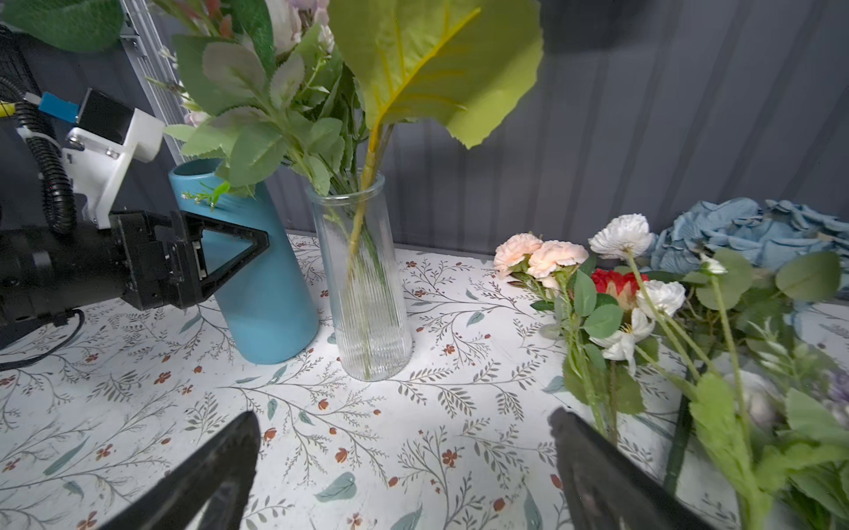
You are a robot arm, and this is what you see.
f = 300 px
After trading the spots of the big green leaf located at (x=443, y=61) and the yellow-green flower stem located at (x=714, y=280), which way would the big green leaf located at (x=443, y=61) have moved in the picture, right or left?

Right.

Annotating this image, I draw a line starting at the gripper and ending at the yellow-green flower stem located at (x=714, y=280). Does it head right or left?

Right.

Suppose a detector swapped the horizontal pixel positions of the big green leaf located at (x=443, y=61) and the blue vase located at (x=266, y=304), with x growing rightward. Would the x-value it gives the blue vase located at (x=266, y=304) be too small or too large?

Too large.

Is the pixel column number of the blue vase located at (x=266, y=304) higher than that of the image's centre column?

No.

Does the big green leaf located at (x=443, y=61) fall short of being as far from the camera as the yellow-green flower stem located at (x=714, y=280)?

Yes.

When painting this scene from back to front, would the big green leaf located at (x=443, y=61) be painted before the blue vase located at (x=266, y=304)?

No.

